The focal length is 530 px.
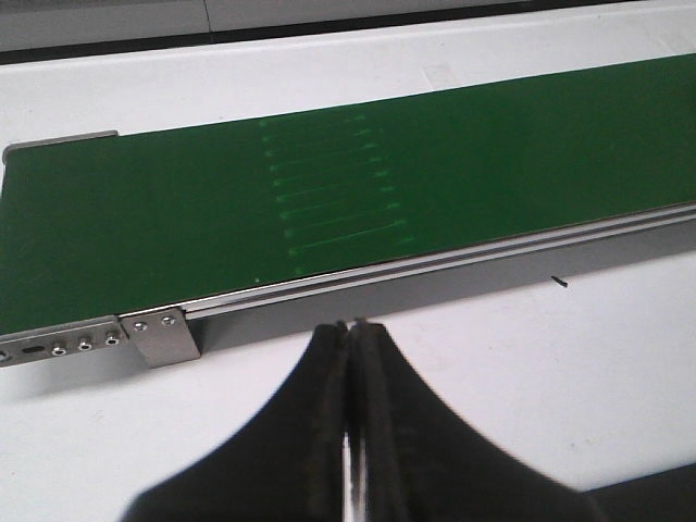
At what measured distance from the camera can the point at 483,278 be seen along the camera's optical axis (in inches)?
16.19

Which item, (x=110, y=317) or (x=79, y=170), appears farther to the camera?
(x=79, y=170)

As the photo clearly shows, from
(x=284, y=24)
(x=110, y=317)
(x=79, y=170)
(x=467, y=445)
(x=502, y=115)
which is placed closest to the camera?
(x=467, y=445)

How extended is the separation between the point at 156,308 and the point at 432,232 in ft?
0.578

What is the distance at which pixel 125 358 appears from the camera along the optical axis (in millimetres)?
365

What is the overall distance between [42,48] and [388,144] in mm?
391

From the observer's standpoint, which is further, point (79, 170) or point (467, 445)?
point (79, 170)

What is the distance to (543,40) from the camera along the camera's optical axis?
1.952 feet

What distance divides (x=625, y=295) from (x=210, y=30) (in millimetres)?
473

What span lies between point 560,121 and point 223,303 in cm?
28.8

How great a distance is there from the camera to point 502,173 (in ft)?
1.251

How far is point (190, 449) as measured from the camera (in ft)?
1.089

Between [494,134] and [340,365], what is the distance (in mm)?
341

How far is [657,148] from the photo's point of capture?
40.0 cm

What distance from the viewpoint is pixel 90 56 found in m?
0.556

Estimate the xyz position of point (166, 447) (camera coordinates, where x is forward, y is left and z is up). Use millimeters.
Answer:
(332, 112, -130)

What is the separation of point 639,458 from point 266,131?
13.13 inches

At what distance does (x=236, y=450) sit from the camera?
0.067 metres

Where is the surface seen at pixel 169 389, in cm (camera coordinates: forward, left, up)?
(35.3, 11.8, -10.1)

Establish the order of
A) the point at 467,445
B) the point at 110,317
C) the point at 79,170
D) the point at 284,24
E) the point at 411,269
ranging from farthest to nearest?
the point at 284,24 → the point at 79,170 → the point at 411,269 → the point at 110,317 → the point at 467,445

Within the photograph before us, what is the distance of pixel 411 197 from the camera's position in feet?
1.198

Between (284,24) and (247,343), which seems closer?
(247,343)

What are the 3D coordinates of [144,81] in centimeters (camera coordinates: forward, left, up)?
(53.4, 20.4, 15.5)
